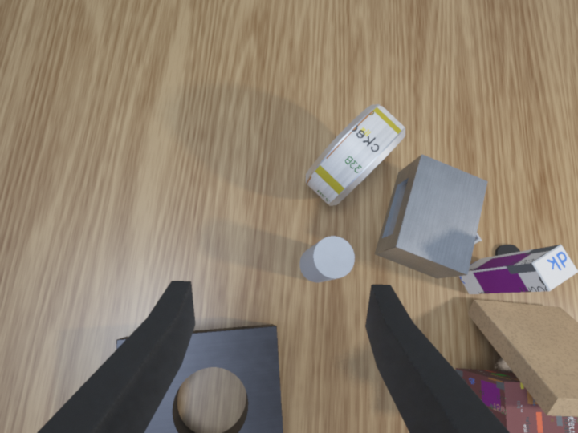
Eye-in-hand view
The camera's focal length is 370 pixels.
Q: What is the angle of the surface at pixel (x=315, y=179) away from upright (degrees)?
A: 11°.
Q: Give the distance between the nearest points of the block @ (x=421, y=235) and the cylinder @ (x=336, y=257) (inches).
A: 1.5 inches.
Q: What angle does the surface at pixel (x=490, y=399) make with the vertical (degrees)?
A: 0°.
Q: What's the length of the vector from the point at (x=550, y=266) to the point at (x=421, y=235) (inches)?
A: 3.4 inches.
